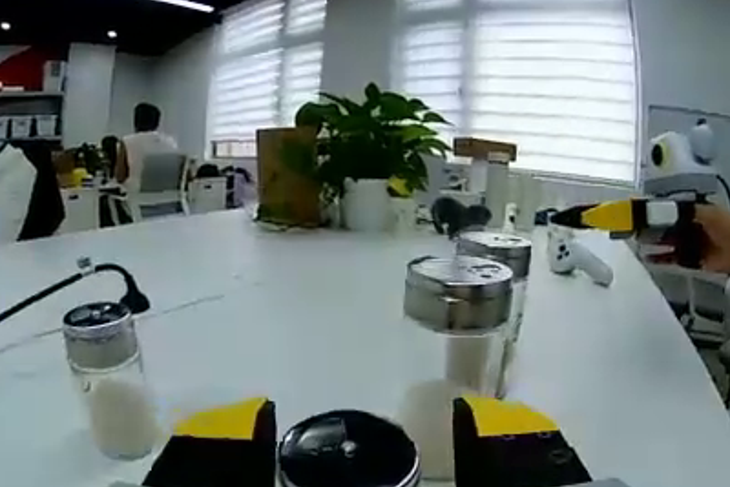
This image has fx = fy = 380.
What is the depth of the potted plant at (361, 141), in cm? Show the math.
Physical size ≈ 32.1 cm
Edge pixels: (318, 102), (415, 190)
Size in the image = √((415 - 318)² + (190 - 102)²) = 131 px
Depth = focal length · physical size / size in the image = 380 · 32.1 / 131 = 93.1 cm
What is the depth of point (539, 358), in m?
0.325
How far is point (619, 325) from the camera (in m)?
0.391
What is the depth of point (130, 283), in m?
0.368
